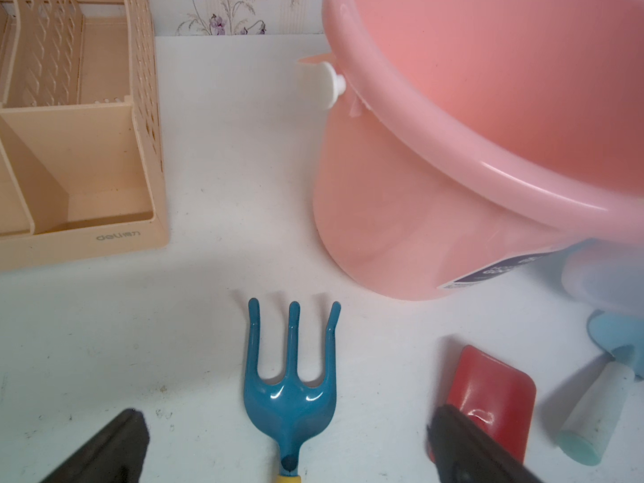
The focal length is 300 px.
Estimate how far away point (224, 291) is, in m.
0.259
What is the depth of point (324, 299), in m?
0.268
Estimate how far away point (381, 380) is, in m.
0.247
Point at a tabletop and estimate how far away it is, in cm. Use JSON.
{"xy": [7, 358], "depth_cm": 21.9}
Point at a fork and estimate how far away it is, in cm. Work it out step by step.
Position in the image: (290, 393)
Edge pixels: (245, 408), (333, 412)
Size in the image = √((333 - 245)² + (412 - 408)²) = 88 px
Physical size ≈ 6.6 cm
Depth = focal length × physical size / size in the image = 300 × 6.6 / 88 = 22.5 cm
